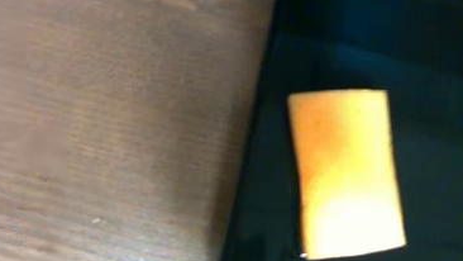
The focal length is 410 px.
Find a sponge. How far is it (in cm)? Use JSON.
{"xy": [345, 174], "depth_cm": 23.1}
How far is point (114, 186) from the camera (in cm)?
23.9
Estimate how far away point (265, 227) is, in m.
0.248
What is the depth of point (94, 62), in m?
0.247
